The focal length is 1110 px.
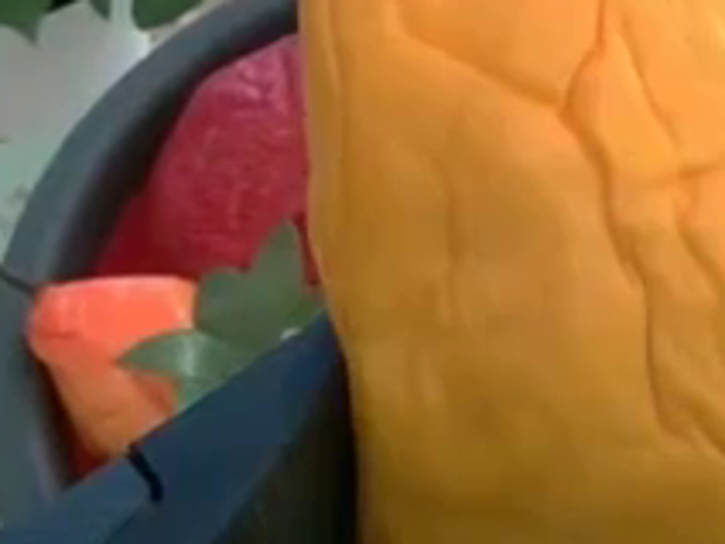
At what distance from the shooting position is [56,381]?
0.631ft

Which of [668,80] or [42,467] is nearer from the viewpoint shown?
[668,80]

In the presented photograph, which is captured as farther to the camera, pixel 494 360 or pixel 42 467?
pixel 42 467

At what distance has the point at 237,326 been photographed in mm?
172

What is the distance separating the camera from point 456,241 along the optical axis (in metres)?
0.087

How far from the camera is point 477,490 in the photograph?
0.086 m

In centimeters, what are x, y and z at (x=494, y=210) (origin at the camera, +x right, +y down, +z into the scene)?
(1.0, -0.5, 8.6)

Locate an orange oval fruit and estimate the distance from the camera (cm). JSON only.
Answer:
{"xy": [607, 220], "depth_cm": 8.2}

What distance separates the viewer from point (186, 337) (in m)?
0.176

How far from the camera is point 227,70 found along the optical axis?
0.702ft

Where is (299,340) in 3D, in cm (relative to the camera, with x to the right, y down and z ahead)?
(-0.5, 0.6, 9.9)

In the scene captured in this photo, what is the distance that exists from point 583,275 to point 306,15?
0.036 metres

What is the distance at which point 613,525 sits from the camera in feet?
0.269

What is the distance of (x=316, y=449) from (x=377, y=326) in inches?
0.47

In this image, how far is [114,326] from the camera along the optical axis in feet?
0.617

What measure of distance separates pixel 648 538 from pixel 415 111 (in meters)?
0.037
